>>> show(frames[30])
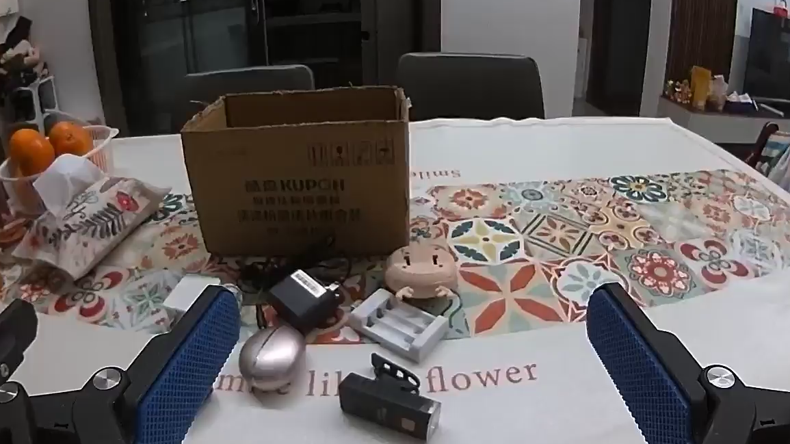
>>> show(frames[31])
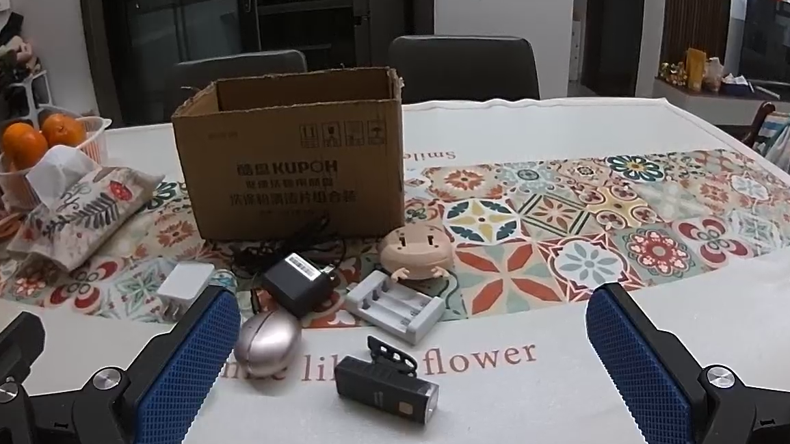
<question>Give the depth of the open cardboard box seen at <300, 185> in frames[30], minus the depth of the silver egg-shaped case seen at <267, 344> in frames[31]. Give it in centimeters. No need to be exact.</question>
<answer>12 cm</answer>
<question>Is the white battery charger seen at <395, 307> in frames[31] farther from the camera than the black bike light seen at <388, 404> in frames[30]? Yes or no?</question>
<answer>yes</answer>
